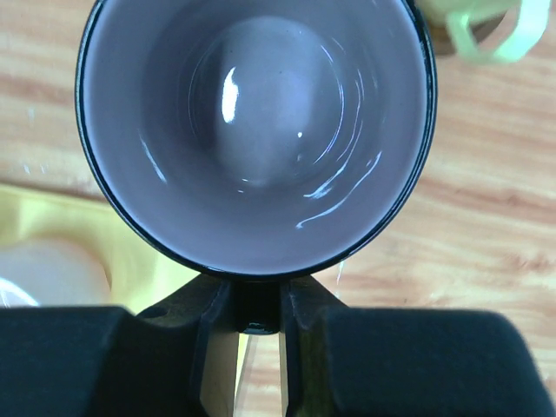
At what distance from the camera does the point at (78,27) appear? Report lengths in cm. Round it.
roughly 23 cm
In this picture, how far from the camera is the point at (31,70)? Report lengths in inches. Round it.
roughly 9 in
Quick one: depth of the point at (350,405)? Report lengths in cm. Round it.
roughly 3 cm
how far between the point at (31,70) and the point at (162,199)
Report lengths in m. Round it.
roughly 0.21 m
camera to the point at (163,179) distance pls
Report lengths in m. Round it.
roughly 0.10 m
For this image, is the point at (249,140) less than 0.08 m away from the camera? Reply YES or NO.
NO
